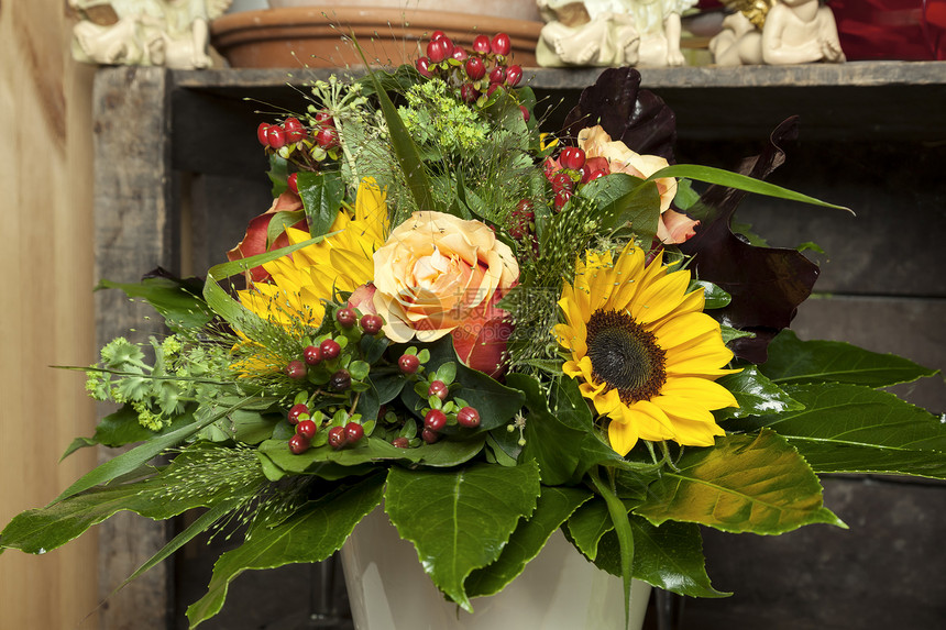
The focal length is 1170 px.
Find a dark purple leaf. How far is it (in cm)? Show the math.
Position in the image: (748, 263)
Edges: (744, 162), (759, 362)
Size in pixels = sqrt((759 - 744)**2 + (362 - 162)**2) = 201 px
Actual size ~ 11.7 cm
Depth = focal length * actual size / size in pixels = 1170 * 11.7 / 201 = 68.1 cm
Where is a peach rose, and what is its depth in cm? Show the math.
Position in the image: (440, 277)
Edges: (374, 304), (510, 250)
Size in pixels = sqrt((510 - 374)**2 + (304 - 250)**2) = 146 px
Actual size ~ 7.8 cm
Depth = focal length * actual size / size in pixels = 1170 * 7.8 / 146 = 62.5 cm
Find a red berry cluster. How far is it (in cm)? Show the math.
Position in the image: (472, 66)
Edges: (420, 57), (521, 77)
Size in pixels = sqrt((521 - 420)**2 + (77 - 57)**2) = 103 px
Actual size ~ 6.1 cm
Depth = focal length * actual size / size in pixels = 1170 * 6.1 / 103 = 69.3 cm
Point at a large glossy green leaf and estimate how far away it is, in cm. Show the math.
Position in the image: (739, 487)
Edges: (649, 489), (821, 487)
Size in pixels = sqrt((821 - 649)**2 + (489 - 487)**2) = 172 px
Actual size ~ 8.8 cm
Depth = focal length * actual size / size in pixels = 1170 * 8.8 / 172 = 59.9 cm
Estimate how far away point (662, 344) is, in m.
0.667
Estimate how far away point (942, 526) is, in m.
1.162
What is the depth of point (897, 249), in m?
1.161
